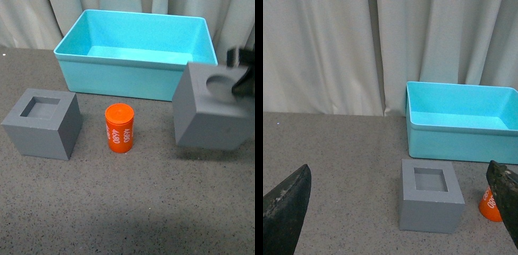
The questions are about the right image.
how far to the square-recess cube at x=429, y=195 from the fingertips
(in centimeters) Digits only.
24.2
